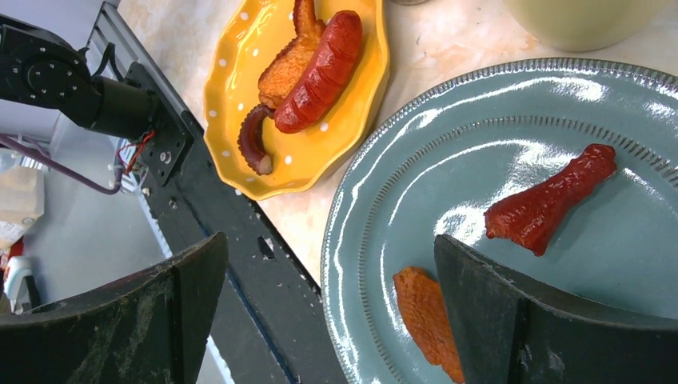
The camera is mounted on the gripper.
Side of the gripper the red sausage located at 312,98 is on (as seen in the image): left
The yellow plate located at 307,151 and the grey-blue plate located at 490,132 differ in distance from the gripper's fingertips, and the farther object is the yellow plate.
